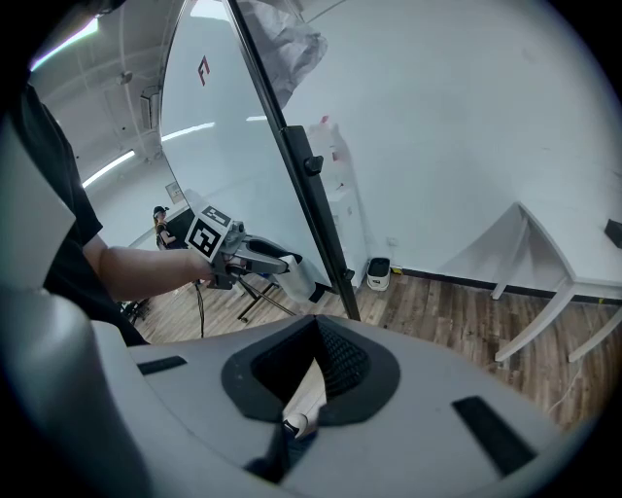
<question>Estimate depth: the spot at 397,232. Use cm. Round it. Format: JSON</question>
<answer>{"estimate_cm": 104}</answer>
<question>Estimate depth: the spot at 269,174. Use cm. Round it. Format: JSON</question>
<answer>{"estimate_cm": 24}</answer>
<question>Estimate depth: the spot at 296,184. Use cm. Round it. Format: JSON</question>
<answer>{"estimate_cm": 20}</answer>
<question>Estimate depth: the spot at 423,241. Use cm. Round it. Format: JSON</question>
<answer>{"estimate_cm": 94}</answer>
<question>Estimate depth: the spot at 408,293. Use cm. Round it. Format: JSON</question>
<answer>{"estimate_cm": 105}</answer>
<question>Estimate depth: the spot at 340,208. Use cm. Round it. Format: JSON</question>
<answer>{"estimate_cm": 96}</answer>
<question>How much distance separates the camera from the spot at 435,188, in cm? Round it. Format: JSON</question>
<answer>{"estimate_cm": 71}</answer>
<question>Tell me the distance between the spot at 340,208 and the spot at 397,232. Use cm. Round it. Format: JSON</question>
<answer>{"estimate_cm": 49}</answer>
